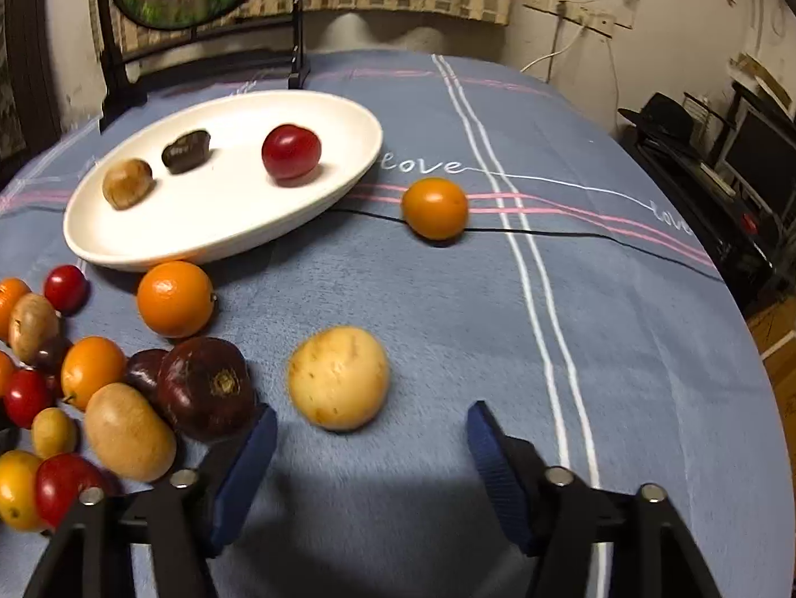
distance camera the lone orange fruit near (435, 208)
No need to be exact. Approximately 18 centimeters
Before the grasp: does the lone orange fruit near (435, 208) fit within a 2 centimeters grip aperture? No
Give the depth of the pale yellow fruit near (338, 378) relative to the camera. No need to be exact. Approximately 11 centimeters
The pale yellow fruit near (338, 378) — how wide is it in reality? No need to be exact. Approximately 4 centimeters
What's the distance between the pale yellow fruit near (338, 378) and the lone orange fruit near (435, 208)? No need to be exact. Approximately 12 centimeters
